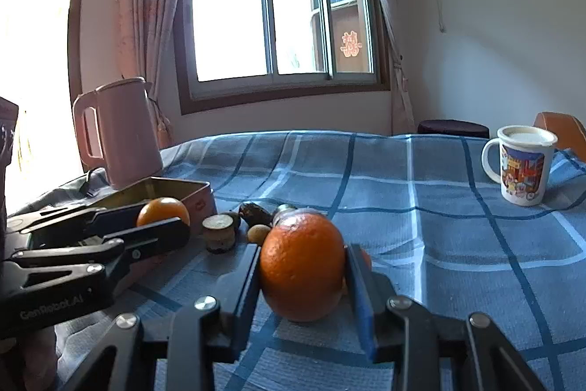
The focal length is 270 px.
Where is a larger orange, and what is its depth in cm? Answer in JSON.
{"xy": [303, 256], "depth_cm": 9.9}
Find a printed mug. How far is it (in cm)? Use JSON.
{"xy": [526, 146], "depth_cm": 25.5}
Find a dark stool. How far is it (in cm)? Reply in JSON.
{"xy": [430, 126], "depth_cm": 193.6}
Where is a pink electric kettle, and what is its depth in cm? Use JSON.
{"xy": [131, 158], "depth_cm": 48.6}
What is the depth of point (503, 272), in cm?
18.4
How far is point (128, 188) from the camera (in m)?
0.351
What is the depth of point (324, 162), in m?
0.474
